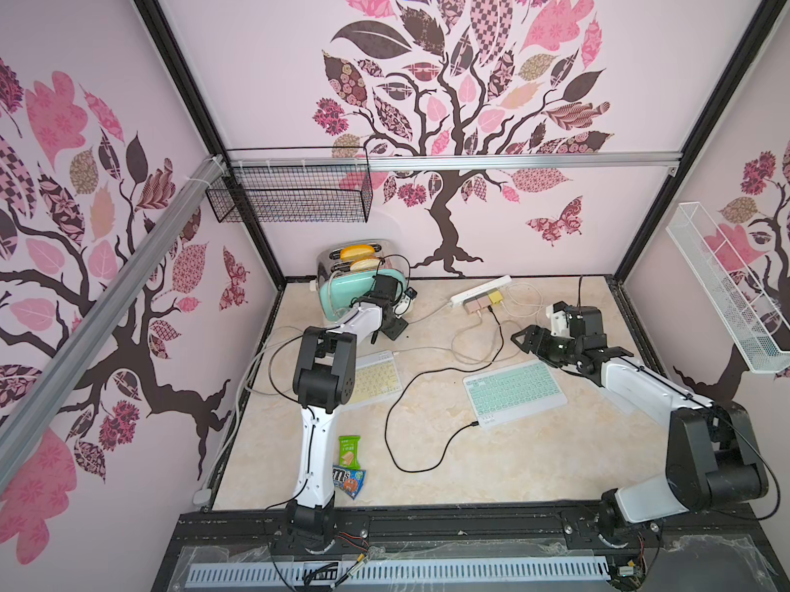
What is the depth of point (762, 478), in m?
0.45
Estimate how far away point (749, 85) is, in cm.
77.8
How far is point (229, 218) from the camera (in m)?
0.87
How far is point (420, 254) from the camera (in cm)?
121.6
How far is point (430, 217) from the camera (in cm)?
110.7
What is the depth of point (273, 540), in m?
0.74
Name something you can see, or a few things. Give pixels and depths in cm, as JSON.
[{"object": "pink charger adapter", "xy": [473, 307], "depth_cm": 113.1}, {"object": "white power strip", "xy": [456, 301], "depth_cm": 113.0}, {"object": "black charging cable", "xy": [494, 316], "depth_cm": 113.0}, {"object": "yellow bread slice", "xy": [354, 252], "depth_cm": 102.5}, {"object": "green wireless keyboard", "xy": [497, 396], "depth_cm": 95.4}, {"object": "green snack packet", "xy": [349, 447], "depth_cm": 86.0}]
